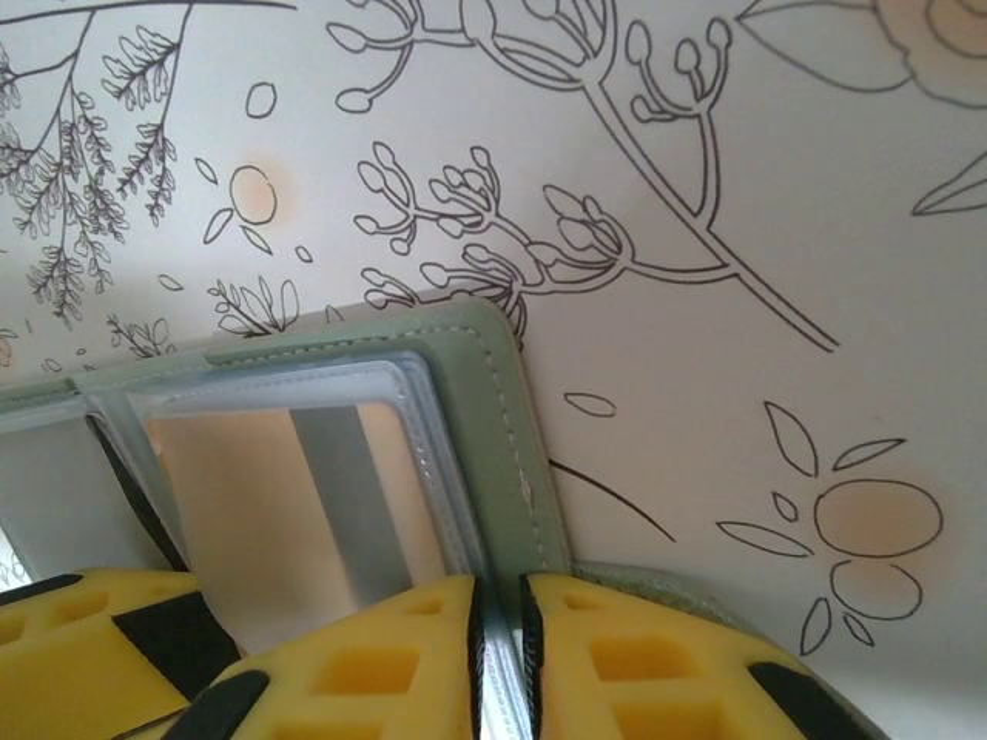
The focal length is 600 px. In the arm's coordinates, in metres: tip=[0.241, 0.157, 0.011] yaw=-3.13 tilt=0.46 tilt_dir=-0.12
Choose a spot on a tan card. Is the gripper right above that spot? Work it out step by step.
Tan card: at (232, 478)
Where the gripper would land: (505, 598)
Gap right in the picture ≈ -0.048 m
Gap up in the picture ≈ 0.014 m
Picture right, in the arm's axes = (cos(yaw), sin(yaw)) = (cos(-3.13), sin(-3.13)) = (-1.000, -0.012)
Picture up, in the arm's axes = (-sin(yaw), cos(yaw)) = (0.012, -1.000)
Move = gap right × picture right + gap up × picture up = -0.048 × (-1.000, -0.012) + 0.014 × (0.012, -1.000) = (0.048, -0.013) m
Target = tip + move = (0.241, 0.157) + (0.048, -0.013) = (0.289, 0.144) m
Distance to move = √(0.048² + (-0.013)²) = 0.050 m
Lined up (within 0.02 m)? 0.050 ≥ 0.02, so no
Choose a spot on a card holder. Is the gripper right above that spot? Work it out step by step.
Card holder: at (501, 401)
Where the gripper would land: (505, 598)
Gap right in the picture ≈ -0.001 m
Gap up in the picture ≈ 0.033 m
Picture right, in the arm's axes = (cos(yaw), sin(yaw)) = (cos(-3.13), sin(-3.13)) = (-1.000, -0.012)
Picture up, in the arm's axes = (-sin(yaw), cos(yaw)) = (0.012, -1.000)
Move = gap right × picture right + gap up × picture up = -0.001 × (-1.000, -0.012) + 0.033 × (0.012, -1.000) = (0.001, -0.033) m
Target = tip + move = (0.241, 0.157) + (0.001, -0.033) = (0.242, 0.124) m
Distance to move = √(0.001² + (-0.033)²) = 0.033 m
Lined up (within 0.02 m)? 0.033 ≥ 0.02, so no
